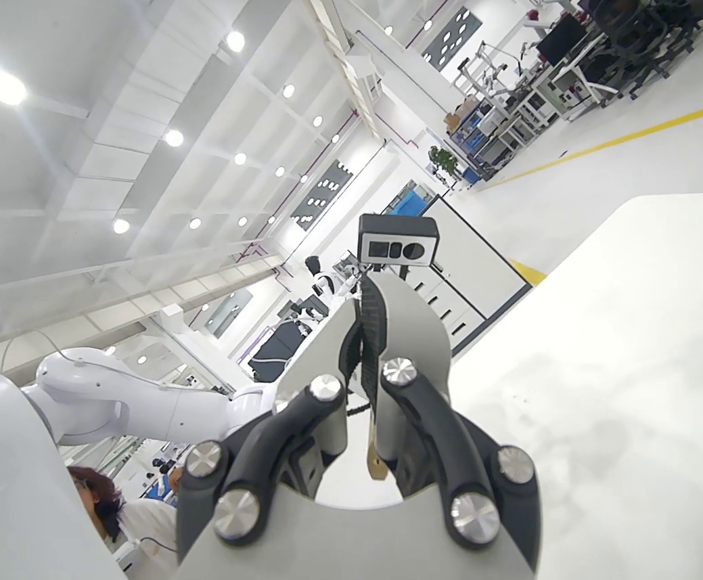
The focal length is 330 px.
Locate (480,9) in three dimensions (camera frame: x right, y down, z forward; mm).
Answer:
(2397, -5174, 5781)

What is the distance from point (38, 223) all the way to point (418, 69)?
5.355 meters

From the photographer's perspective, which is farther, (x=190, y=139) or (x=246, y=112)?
(x=246, y=112)

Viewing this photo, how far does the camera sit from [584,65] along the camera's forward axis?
4.056m

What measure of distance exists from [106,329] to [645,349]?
5.682m

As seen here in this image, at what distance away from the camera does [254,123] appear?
4.604m

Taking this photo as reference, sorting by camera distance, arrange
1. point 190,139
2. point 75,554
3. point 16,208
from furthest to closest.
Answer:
point 190,139, point 16,208, point 75,554

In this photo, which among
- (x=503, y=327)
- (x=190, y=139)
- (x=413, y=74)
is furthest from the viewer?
(x=413, y=74)

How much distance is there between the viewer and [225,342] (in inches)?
238.98

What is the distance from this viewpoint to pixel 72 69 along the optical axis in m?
2.399

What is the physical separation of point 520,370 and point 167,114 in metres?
4.043

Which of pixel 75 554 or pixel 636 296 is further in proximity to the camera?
pixel 636 296

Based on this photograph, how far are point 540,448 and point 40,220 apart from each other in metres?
4.399

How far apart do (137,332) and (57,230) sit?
2230 mm

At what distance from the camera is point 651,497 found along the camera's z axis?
215 millimetres

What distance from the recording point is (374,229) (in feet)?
0.869

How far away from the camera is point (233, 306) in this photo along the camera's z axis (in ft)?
20.605

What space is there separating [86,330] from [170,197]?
2.217m

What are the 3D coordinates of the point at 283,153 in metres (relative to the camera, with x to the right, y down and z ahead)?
(-1.125, -2.367, 5.628)

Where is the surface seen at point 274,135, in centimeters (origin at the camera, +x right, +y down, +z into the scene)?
(-118.8, -247.9, 515.6)

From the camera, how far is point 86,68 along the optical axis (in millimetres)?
2484

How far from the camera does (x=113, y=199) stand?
350.8cm

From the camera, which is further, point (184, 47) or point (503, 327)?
point (184, 47)
